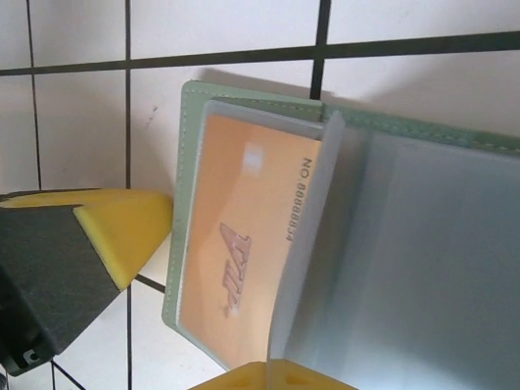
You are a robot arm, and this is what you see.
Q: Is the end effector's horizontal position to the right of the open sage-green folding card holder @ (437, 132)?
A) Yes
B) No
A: B
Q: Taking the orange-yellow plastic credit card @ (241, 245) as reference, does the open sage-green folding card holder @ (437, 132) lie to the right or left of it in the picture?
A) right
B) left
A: A
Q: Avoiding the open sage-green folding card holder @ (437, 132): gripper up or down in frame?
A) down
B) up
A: A
